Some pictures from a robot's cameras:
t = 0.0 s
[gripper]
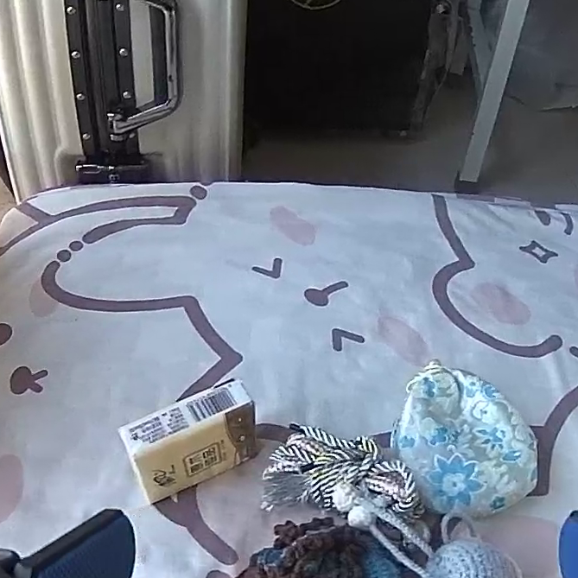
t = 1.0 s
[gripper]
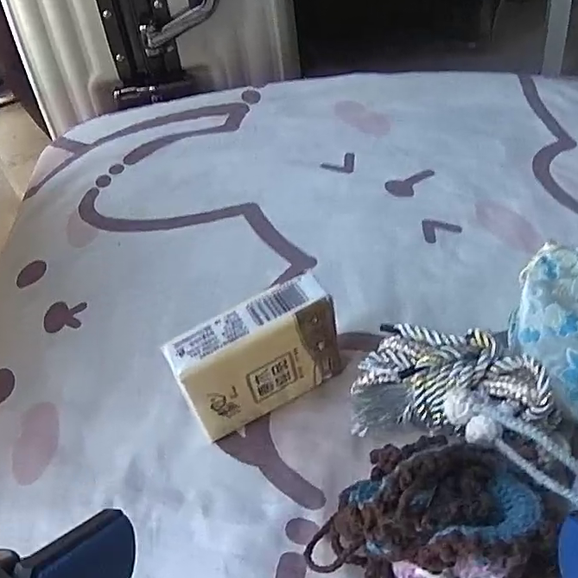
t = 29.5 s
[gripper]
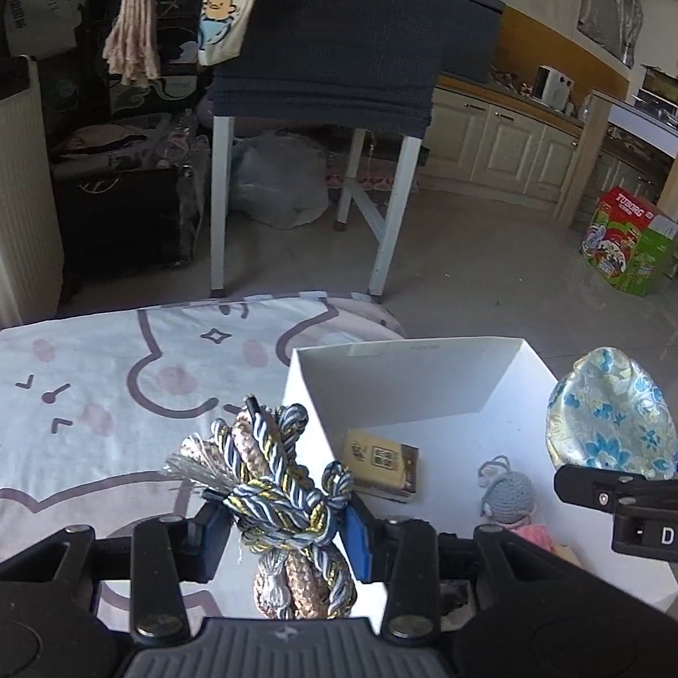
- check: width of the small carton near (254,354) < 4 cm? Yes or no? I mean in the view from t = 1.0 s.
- no
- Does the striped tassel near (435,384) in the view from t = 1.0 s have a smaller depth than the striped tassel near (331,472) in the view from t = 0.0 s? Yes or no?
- yes
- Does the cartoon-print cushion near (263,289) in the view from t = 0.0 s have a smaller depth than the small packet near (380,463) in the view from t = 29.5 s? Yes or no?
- no
